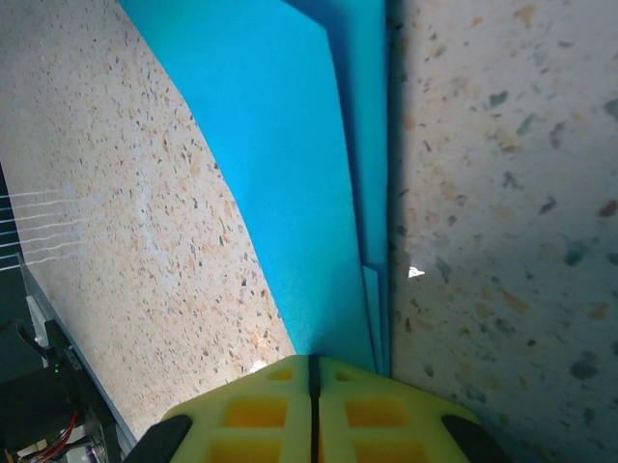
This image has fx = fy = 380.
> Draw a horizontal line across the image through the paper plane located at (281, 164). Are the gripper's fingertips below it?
Yes.
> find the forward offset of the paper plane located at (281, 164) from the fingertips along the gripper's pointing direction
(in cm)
It's 1.1 centimetres.
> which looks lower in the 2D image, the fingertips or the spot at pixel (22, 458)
In the 2D image, the spot at pixel (22, 458) appears lower than the fingertips.
